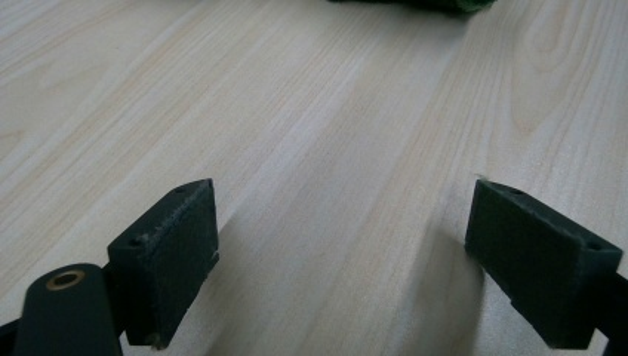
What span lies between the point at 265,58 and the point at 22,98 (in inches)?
4.00

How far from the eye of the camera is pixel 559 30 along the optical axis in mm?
153

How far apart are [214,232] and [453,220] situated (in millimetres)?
77

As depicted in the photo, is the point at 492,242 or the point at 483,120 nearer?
the point at 492,242

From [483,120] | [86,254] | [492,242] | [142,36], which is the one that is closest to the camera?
[492,242]

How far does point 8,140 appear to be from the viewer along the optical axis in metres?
0.122

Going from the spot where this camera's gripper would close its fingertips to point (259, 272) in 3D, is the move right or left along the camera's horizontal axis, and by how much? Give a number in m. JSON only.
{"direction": "left", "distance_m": 0.026}

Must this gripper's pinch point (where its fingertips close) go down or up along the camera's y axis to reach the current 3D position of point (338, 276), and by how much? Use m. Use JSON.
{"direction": "down", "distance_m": 0.023}

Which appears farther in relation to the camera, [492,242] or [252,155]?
[252,155]

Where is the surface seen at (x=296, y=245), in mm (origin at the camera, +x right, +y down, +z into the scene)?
(-6, 22, 104)

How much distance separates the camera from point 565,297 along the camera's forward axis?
6.0cm

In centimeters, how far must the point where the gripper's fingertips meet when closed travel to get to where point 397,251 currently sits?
2.6

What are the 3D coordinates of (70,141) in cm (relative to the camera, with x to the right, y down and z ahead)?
(-9.3, -1.4, 12.2)

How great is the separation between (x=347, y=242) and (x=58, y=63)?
0.149 meters

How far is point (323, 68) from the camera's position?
5.52 inches

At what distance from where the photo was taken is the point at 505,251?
75 mm

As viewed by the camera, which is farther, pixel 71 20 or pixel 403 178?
pixel 71 20

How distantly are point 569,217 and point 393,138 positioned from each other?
2.56 inches

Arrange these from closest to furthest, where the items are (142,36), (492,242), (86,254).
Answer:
1. (492,242)
2. (86,254)
3. (142,36)

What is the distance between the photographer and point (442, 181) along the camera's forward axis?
115 mm

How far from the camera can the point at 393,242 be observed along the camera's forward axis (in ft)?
0.343

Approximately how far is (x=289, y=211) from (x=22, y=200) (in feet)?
0.304

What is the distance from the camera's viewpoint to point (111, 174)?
0.379 feet

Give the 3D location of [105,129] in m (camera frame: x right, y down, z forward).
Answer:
(-0.081, -0.019, 0.125)

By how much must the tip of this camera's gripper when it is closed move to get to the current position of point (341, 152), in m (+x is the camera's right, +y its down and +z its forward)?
(0.001, -0.017, 0.007)

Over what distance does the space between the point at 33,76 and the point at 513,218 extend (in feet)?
0.612

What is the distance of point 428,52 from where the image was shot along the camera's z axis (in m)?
0.145
